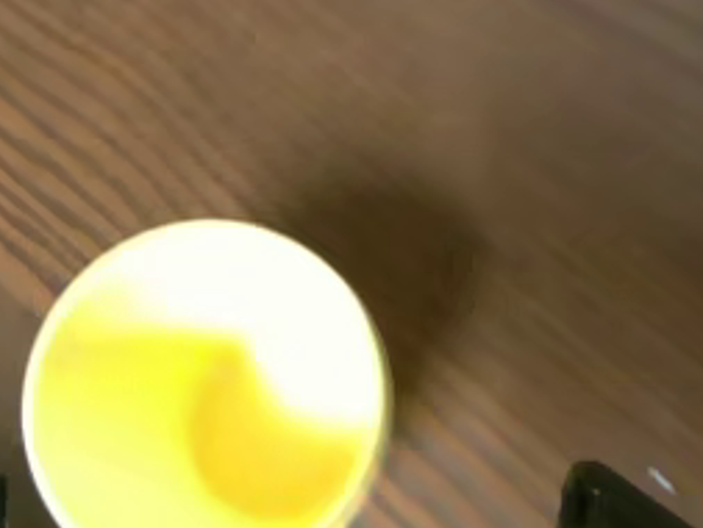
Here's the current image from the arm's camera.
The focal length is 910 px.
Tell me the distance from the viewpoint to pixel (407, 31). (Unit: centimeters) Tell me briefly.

30.0 centimetres.

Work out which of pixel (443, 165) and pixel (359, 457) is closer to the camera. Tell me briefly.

The closer one is pixel (359, 457).

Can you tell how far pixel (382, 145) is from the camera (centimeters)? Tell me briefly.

Roughly 28.9 centimetres from the viewpoint.

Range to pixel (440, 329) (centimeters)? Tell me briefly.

Maybe 27.2 centimetres.

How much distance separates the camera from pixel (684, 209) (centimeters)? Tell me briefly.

Its depth is about 27.5 centimetres.

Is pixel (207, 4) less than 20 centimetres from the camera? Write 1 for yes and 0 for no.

0

